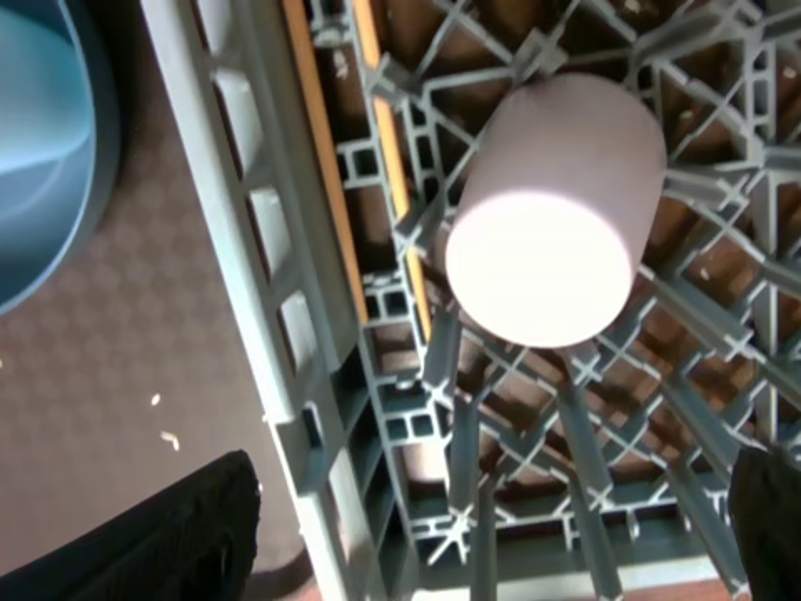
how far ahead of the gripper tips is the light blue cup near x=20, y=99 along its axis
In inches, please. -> Around 5.4 in forward.
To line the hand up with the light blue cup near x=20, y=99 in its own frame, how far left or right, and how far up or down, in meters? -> In the gripper's frame, pointing the fingers straight at the light blue cup near x=20, y=99 calls for a shift of 0.170 m to the left and 0.056 m up.
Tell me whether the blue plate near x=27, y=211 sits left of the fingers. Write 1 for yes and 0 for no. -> 1
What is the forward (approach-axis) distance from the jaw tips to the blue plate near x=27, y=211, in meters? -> Approx. 0.179 m.
